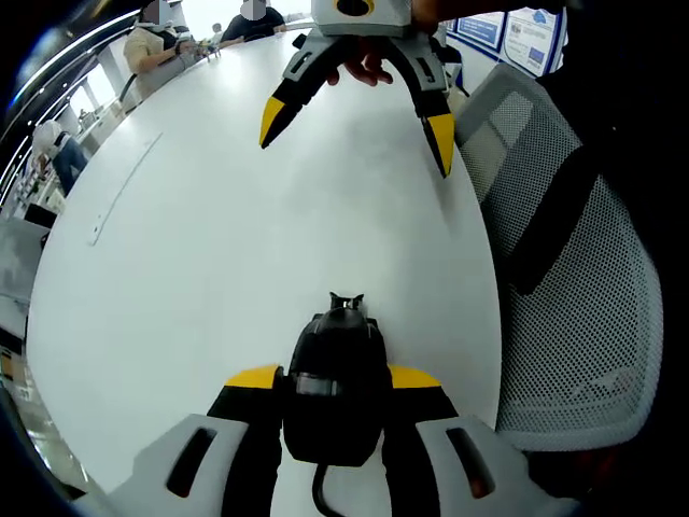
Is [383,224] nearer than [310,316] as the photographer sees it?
No

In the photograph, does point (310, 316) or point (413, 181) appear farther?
point (413, 181)

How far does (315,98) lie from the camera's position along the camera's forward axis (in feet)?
1.083

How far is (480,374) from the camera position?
15.6 centimetres

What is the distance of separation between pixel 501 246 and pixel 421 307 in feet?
0.432

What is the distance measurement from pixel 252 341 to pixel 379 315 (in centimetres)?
10.7

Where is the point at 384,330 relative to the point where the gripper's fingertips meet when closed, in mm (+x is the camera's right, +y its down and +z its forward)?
(31, -4, 60)

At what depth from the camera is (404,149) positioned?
262mm

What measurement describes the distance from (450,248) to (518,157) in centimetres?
15.5

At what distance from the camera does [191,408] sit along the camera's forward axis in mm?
142

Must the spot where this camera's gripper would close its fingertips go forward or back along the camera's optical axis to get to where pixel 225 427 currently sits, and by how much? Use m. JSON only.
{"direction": "back", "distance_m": 0.064}

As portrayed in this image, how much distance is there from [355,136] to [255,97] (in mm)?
269

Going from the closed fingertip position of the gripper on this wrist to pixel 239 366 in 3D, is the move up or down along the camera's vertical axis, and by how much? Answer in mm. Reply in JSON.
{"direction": "down", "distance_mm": 28}

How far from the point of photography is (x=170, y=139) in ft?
1.047

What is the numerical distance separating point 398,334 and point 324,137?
10.10 inches

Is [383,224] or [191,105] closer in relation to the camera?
[383,224]

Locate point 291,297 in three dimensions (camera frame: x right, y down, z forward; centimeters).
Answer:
(-4.2, 2.9, 18.6)

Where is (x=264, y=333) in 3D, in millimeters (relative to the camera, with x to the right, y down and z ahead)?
(-64, 58, 174)

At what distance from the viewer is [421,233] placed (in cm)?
21.0

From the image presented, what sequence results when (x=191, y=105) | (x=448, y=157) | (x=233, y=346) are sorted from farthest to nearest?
(x=191, y=105) > (x=233, y=346) > (x=448, y=157)

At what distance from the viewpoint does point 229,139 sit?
28.8 centimetres

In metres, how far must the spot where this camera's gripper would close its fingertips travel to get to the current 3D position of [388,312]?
0.076

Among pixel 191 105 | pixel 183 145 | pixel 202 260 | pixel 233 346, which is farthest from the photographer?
pixel 191 105

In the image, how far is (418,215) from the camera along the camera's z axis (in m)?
0.218

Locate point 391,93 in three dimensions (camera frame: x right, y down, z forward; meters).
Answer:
(0.094, -0.323, 0.341)

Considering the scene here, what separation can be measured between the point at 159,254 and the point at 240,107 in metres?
0.322

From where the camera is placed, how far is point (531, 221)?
0.132 m
